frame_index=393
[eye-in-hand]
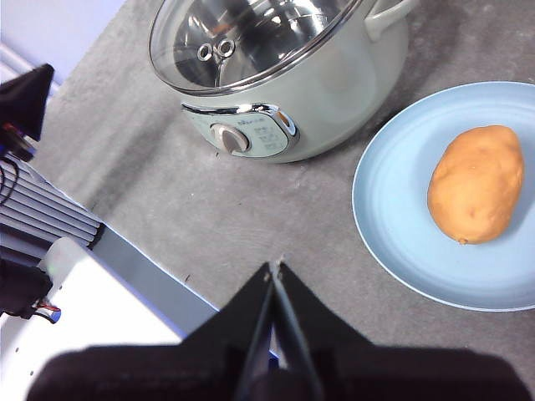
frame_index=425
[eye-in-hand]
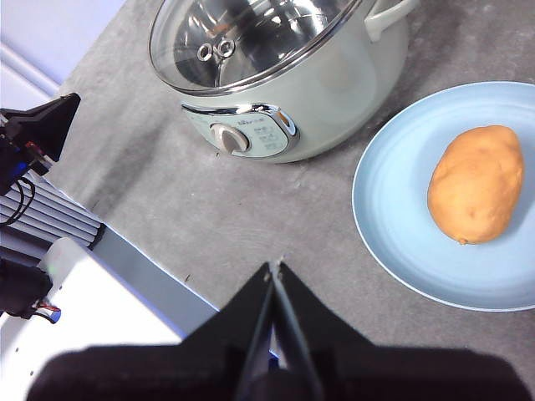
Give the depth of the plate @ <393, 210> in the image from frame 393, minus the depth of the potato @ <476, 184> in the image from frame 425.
3.0 in
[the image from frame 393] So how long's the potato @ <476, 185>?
3.6 in
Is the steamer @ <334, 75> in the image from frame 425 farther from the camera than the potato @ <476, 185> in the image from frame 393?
Yes
